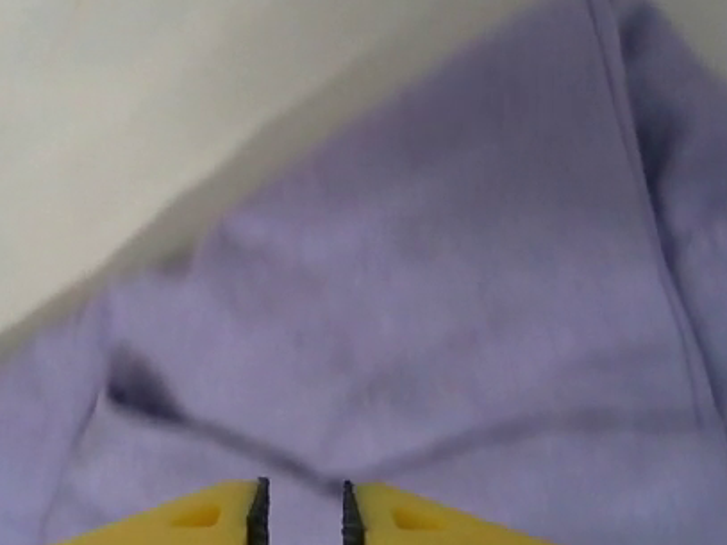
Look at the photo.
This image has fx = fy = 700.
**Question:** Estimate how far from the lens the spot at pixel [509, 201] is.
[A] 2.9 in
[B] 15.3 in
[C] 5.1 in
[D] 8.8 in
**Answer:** C

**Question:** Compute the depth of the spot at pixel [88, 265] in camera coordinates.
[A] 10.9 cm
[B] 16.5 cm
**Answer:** B

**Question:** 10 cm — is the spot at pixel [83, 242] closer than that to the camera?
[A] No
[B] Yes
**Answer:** A

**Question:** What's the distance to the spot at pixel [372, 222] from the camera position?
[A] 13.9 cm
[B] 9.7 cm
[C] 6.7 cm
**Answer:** A

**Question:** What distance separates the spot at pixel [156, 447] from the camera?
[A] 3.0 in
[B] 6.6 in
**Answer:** B

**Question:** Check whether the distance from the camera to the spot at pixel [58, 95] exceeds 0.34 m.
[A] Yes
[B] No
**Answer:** B

